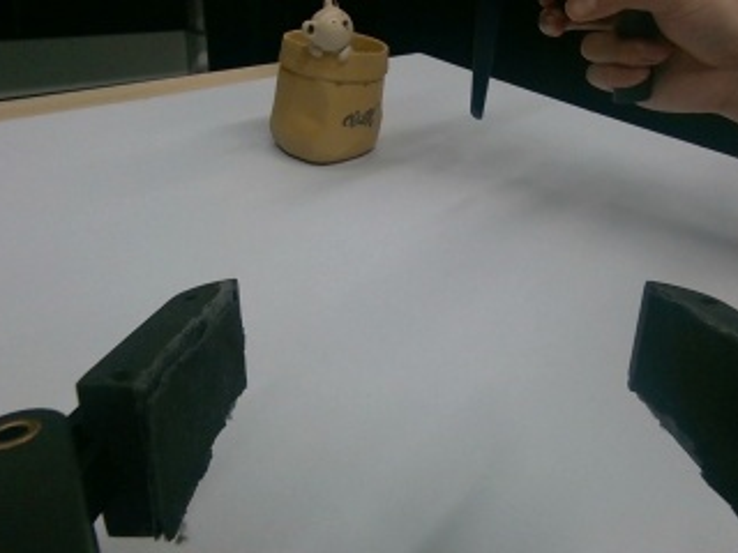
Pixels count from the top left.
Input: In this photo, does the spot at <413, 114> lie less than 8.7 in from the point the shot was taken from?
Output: No.
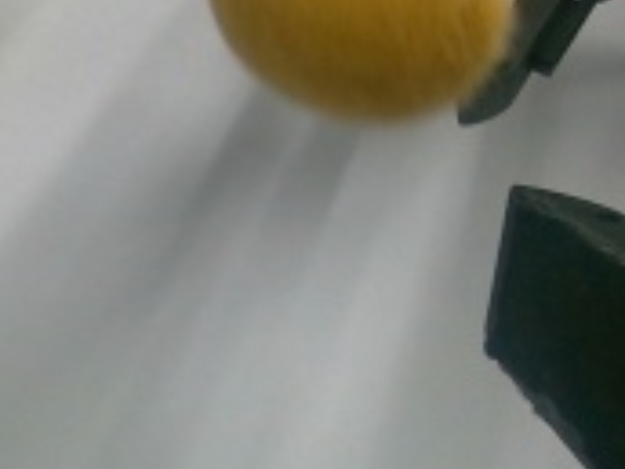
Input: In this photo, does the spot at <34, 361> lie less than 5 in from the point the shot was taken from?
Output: No.
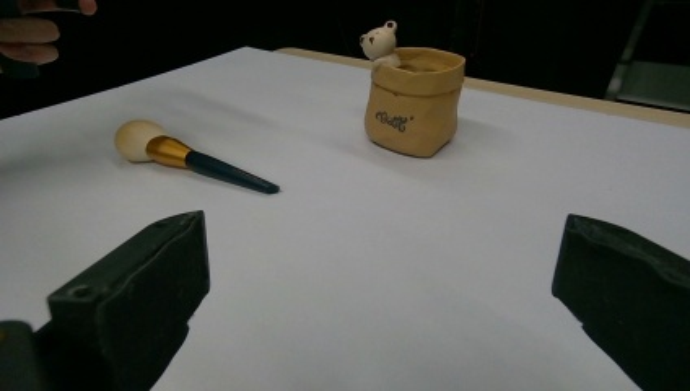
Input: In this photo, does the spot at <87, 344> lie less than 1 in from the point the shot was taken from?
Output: No.
